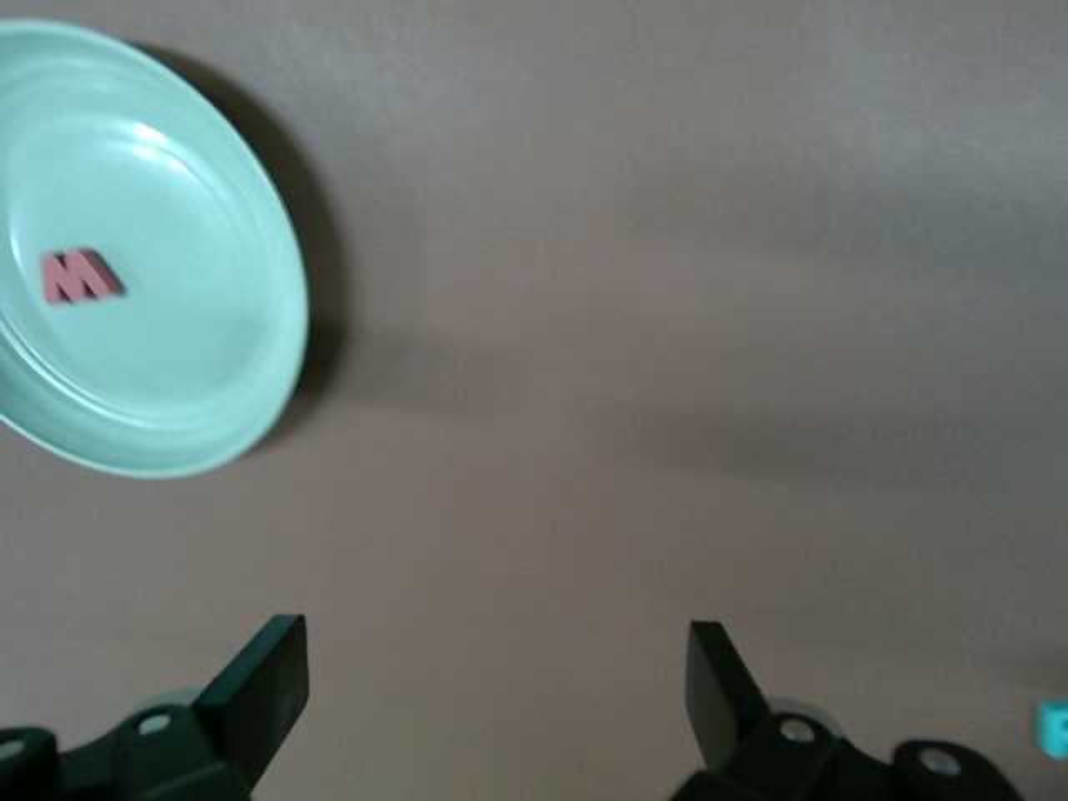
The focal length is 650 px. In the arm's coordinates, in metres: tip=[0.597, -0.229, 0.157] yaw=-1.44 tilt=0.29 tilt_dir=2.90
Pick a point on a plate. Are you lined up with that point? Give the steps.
Plate: at (157, 376)
Where the gripper would land: (552, 418)
Gap right in the image ≈ -0.199 m
Gap up in the image ≈ 0.021 m
Image right, in the arm's axes = (cos(yaw), sin(yaw)) = (cos(-1.44), sin(-1.44)) = (0.130, -0.991)
Image up, in the arm's axes = (-sin(yaw), cos(yaw)) = (0.991, 0.130)
Move = gap right × image right + gap up × image up = -0.199 × (0.130, -0.991) + 0.021 × (0.991, 0.130) = (-0.005, 0.200) m
New position = tip + move = (0.597, -0.229) + (-0.005, 0.200) = (0.592, -0.029) m
Length of the move = √((-0.005)² + 0.200²) = 0.200 m
Lined up (within 0.02 m)? 0.200 ≥ 0.02, so no
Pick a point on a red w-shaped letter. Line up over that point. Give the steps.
Red w-shaped letter: at (75, 274)
Where the gripper would land: (552, 418)
Gap right in the image ≈ -0.223 m
Gap up in the image ≈ 0.074 m
Image right, in the arm's axes = (cos(yaw), sin(yaw)) = (cos(-1.44), sin(-1.44)) = (0.130, -0.991)
Image up, in the arm's axes = (-sin(yaw), cos(yaw)) = (0.991, 0.130)
Move = gap right × image right + gap up × image up = -0.223 × (0.130, -0.991) + 0.074 × (0.991, 0.130) = (0.044, 0.231) m
New position = tip + move = (0.597, -0.229) + (0.044, 0.231) = (0.641, 0.002) m
Length of the move = √(0.044² + 0.231²) = 0.235 m
Lined up to begin with (within 0.02 m)? 0.235 ≥ 0.02, so no
